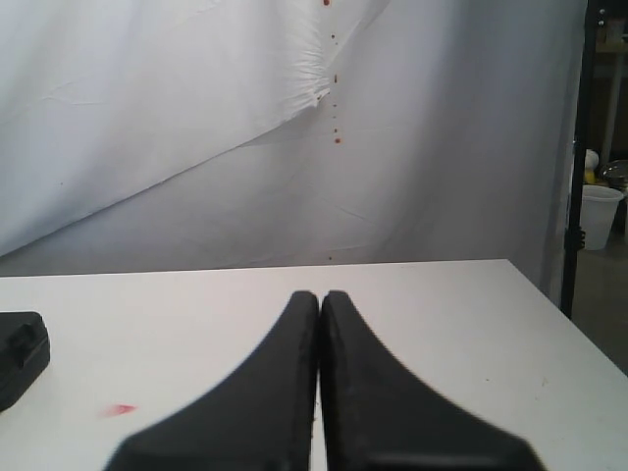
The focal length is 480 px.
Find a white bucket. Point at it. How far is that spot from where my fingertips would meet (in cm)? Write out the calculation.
Where the fingertips would meet: at (319, 351), depth: about 12.0 cm
White bucket: at (601, 200), depth: about 239.0 cm
Forward = object depth - fingertip depth = 239.0 - 12.0 = 227.0 cm
Right of the fingertips: about 140.5 cm
Down from the fingertips: about -10.8 cm
Total distance = sqrt(forward^2 + right^2 + down^2) = sqrt(227.0^2 + 140.5^2 + (-10.8)^2) = 267.2 cm
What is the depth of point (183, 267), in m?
1.002
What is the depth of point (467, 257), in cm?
104.0
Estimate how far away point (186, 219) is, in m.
0.969
